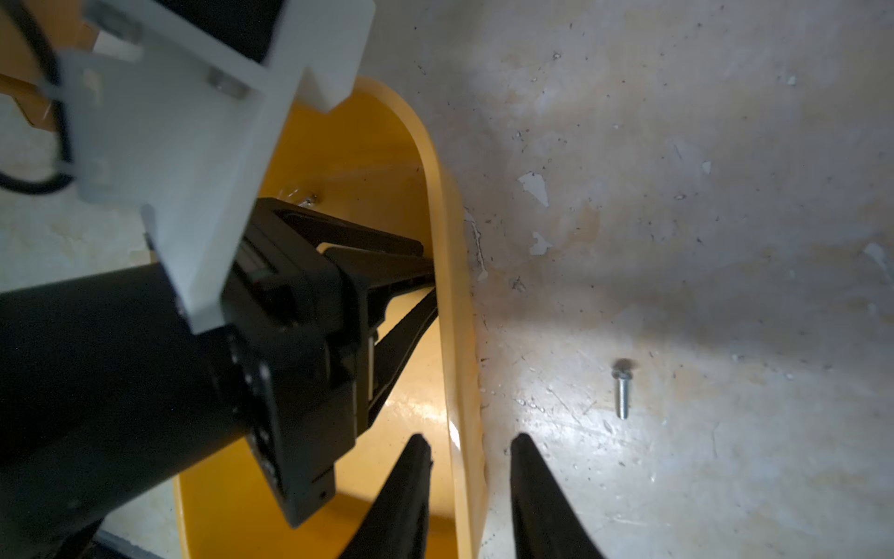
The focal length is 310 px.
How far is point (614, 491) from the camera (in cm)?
16.0
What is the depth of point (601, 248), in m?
0.156
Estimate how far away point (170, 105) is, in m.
0.061
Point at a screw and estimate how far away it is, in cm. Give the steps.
Position in the image: (622, 375)
Edge pixels: (621, 368), (621, 419)
Span in the image = 419 - 368 = 51 px
Real span: about 2.4 cm
Depth = focal length * real span / span in the image = 310 * 2.4 / 51 = 14.6 cm
